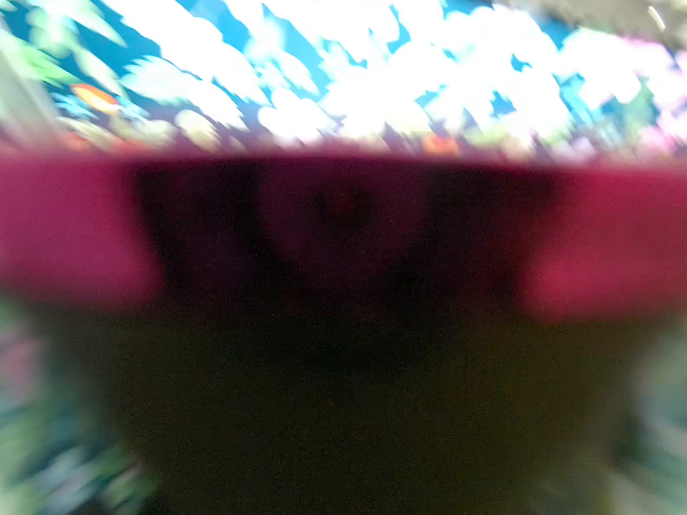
- Compute the depth of pixel column 678, row 137 in camera coordinates.
Options: 28.2 cm | 49.9 cm | 15.9 cm | 9.0 cm
- 49.9 cm
- Compute the depth of pixel column 165, row 79 in camera coordinates.
Options: 67.4 cm | 37.0 cm
- 37.0 cm
- Compute the depth of pixel column 378, row 44 in camera coordinates.
Options: 35.9 cm | 104.7 cm | 61.3 cm | 21.0 cm
- 35.9 cm
- Compute the depth of pixel column 618, row 24 in camera coordinates.
Options: 21.1 cm | 35.5 cm | 59.9 cm | 101.1 cm
- 35.5 cm
- Compute the depth of pixel column 345, row 121 in camera coordinates.
Options: 43.6 cm | 22.5 cm
- 43.6 cm
